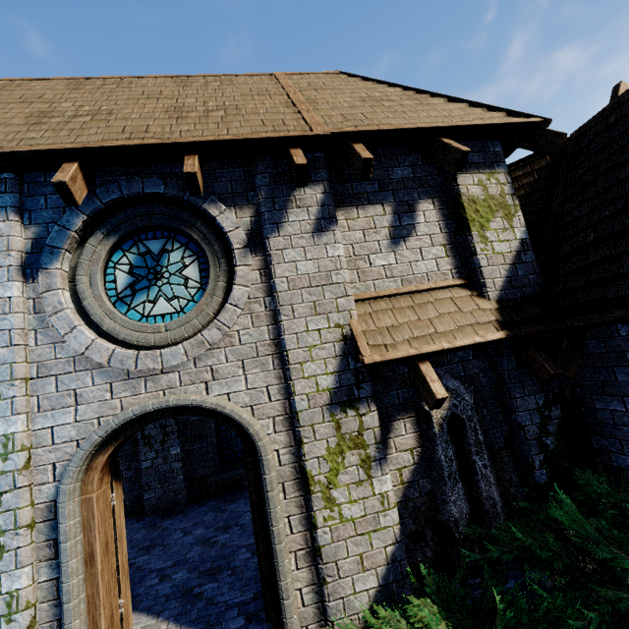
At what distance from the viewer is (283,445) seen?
378cm

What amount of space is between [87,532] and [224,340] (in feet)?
8.15

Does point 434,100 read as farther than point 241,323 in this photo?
Yes

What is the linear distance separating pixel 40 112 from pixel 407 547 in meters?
7.72

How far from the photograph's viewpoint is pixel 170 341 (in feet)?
12.8

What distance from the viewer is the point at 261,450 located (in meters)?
3.61

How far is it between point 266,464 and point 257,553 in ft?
4.52

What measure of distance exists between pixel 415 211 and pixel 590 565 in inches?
176

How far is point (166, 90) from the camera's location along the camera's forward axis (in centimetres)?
553

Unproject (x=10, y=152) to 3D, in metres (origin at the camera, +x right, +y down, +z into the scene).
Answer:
(-3.37, -1.79, 3.49)

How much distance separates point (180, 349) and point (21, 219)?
248 centimetres

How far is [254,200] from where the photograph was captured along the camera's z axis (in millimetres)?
4309

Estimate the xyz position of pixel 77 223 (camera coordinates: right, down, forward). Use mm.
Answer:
(-2924, -1120, 3875)

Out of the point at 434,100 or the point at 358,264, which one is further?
the point at 434,100

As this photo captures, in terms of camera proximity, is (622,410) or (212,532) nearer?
(622,410)

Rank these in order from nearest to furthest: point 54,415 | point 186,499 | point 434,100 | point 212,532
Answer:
point 54,415 < point 434,100 < point 212,532 < point 186,499

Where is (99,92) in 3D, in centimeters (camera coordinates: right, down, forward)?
(-366, -378, 537)

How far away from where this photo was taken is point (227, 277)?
4.16m

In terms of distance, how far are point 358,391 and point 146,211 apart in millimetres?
3618

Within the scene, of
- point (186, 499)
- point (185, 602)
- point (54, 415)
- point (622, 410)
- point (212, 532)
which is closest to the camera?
point (54, 415)

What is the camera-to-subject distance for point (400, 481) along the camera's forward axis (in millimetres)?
3998

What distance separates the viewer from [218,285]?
4.12 meters

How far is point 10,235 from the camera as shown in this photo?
367 centimetres
